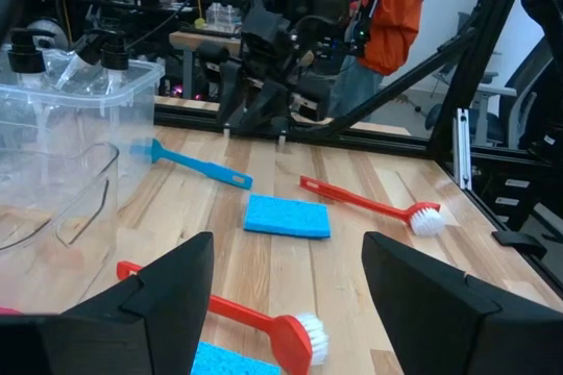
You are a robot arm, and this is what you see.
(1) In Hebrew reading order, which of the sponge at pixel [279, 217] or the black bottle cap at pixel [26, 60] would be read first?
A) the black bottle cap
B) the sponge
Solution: B
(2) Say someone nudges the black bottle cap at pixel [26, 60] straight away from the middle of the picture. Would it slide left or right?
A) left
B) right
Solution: A
